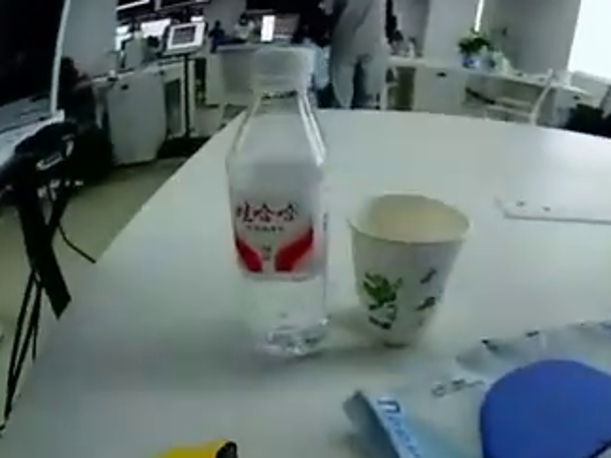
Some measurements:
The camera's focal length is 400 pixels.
the spot at column 165, row 103 vs the spot at column 305, row 25 nearer: The spot at column 305, row 25.
range to the spot at column 432, row 53: 5.08 m.
further back: the spot at column 432, row 106 or the spot at column 568, row 48: The spot at column 568, row 48.
